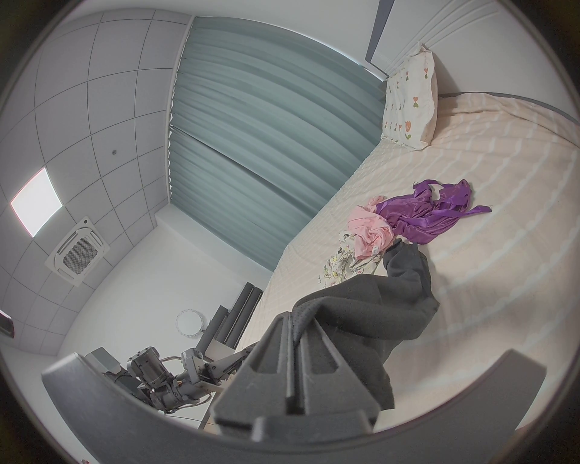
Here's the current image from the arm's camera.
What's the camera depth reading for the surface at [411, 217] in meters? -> About 0.33 m
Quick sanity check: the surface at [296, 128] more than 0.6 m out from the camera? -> Yes
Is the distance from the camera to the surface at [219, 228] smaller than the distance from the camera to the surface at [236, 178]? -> No
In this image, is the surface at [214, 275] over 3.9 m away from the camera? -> No
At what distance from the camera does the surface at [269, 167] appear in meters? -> About 1.80 m
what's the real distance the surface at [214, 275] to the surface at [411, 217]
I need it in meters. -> About 3.32 m
